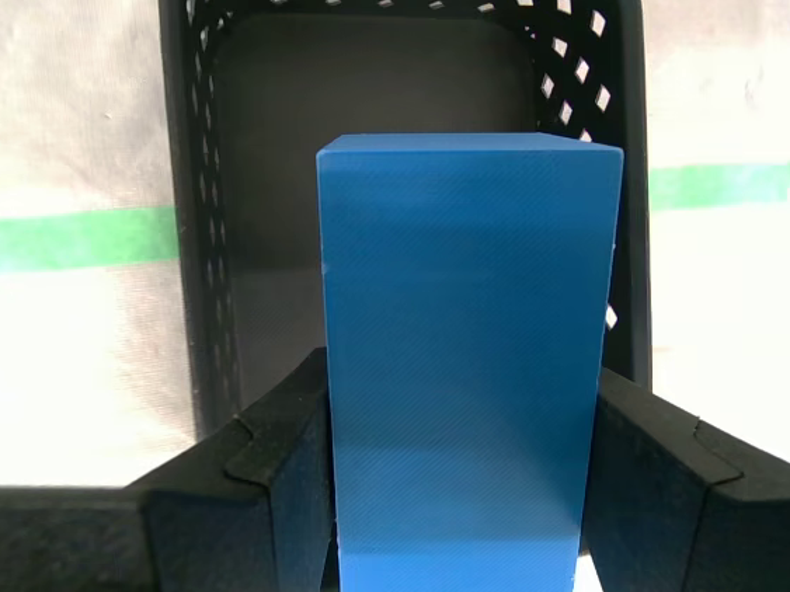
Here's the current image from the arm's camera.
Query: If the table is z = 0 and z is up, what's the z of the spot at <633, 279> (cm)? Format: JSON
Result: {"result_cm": 5.7}
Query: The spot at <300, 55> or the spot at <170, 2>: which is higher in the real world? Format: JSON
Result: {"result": "spot at <170, 2>"}
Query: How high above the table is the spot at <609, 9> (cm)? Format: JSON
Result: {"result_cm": 5.1}
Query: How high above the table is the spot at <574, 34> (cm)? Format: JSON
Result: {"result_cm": 3.1}
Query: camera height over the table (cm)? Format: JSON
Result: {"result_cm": 20.6}
